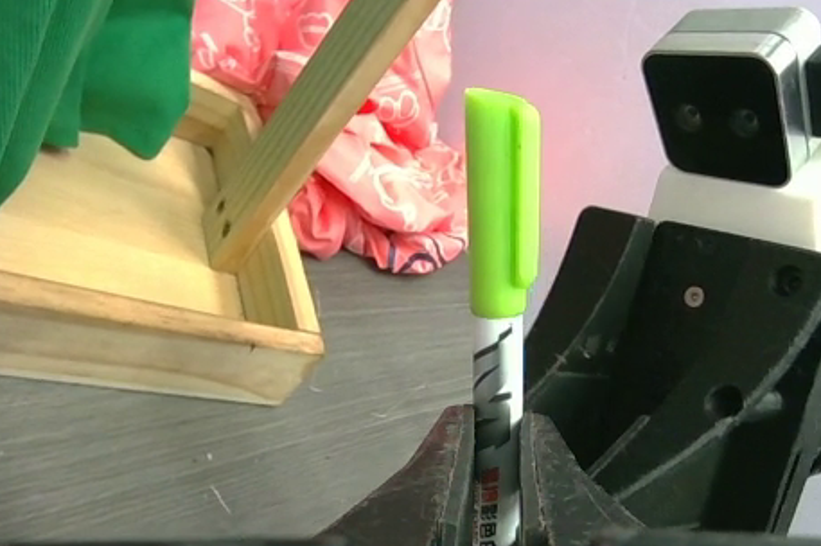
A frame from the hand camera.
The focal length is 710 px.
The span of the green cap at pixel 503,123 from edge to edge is 1.3 centimetres.
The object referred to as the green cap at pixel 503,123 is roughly 4.0 centimetres long.
